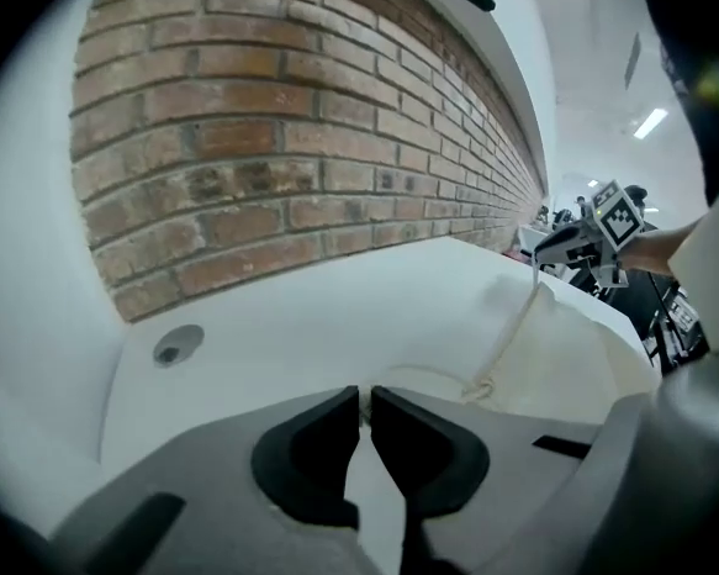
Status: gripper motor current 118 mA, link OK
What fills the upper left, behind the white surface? It is a brick wall.
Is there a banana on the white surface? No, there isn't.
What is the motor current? The gripper motor current is 118 mA.
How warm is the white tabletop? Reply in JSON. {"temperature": null, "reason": "can't tell from a photo"}
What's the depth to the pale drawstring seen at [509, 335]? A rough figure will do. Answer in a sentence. The camera is separated from the pale drawstring seen at [509, 335] by 17 cm.
